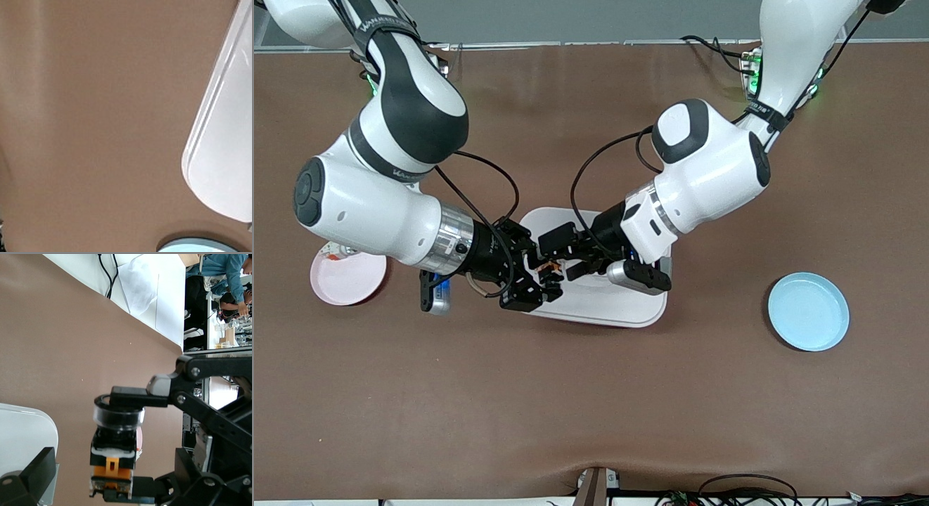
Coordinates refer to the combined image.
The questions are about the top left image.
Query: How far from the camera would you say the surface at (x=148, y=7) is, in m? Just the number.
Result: 0.483
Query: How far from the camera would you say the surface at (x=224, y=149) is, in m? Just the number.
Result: 0.367
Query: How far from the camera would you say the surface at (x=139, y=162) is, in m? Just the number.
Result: 0.644
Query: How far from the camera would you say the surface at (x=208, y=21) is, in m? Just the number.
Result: 0.469
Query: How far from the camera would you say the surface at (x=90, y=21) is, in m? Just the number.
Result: 0.519
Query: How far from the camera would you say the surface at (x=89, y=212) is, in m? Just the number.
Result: 0.760
